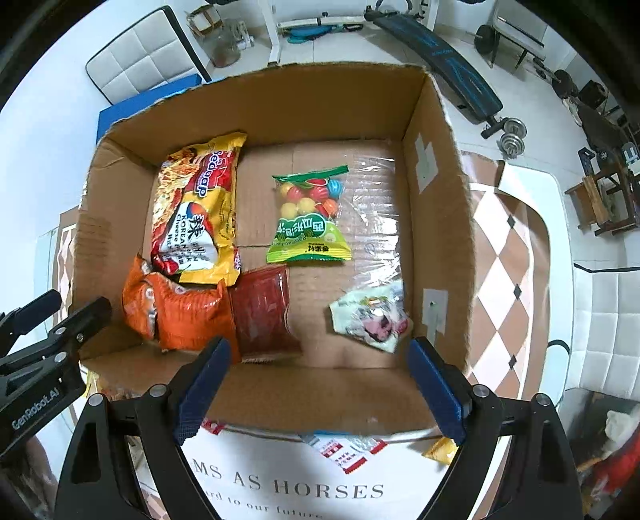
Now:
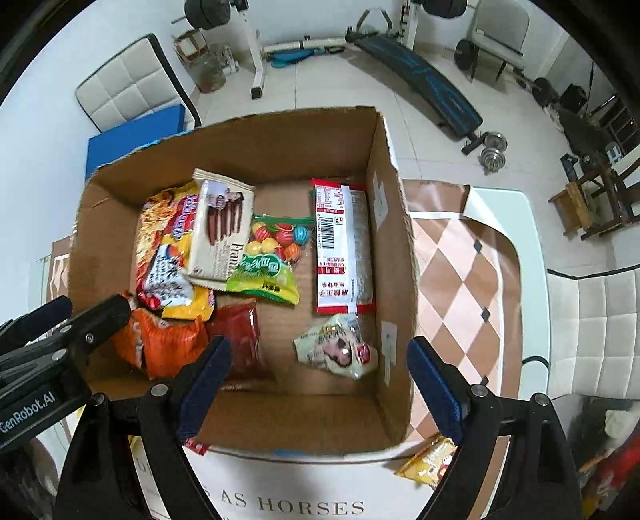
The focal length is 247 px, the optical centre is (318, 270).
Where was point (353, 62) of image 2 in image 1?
[371, 40]
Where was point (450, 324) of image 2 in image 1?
[484, 298]
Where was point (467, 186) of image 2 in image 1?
[501, 162]
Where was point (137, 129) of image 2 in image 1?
[151, 100]
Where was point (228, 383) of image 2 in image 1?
[250, 355]
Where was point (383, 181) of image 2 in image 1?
[431, 141]
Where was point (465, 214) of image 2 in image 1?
[500, 188]
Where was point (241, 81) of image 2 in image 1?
[256, 56]
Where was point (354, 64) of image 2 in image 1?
[373, 42]
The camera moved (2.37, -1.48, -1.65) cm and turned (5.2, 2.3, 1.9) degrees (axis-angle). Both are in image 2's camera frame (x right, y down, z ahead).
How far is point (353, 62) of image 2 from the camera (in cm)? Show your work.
In image 1: (371, 40)
Lens distortion: too large to triangulate
Depth by eye ≈ 120.6 cm
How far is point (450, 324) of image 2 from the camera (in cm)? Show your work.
In image 1: (484, 298)
Lens distortion: too large to triangulate
Depth by eye ≈ 23.4 cm
